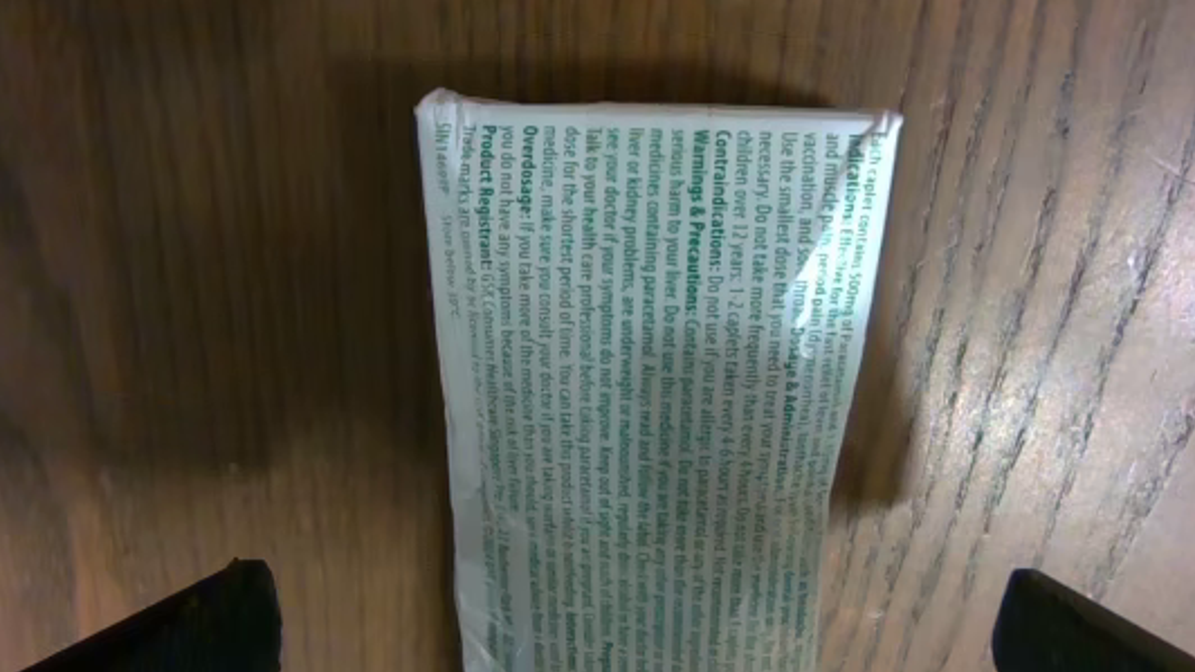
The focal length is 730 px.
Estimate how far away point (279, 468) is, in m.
0.119
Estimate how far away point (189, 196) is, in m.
0.104
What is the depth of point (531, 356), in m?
0.079
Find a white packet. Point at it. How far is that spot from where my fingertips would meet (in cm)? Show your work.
Where the fingertips would meet: at (634, 629), depth ≈ 9.5 cm
White packet: at (654, 232), depth ≈ 7.4 cm
Ahead = object depth - fingertip depth = 7.4 - 9.5 = -2.1 cm
Right of the fingertips ≈ 0.2 cm
Down from the fingertips ≈ -4.8 cm
Total distance = sqrt(ahead^2 + right^2 + down^2) = sqrt((-2.1)^2 + 0.2^2 + (-4.8)^2) = 5.2 cm
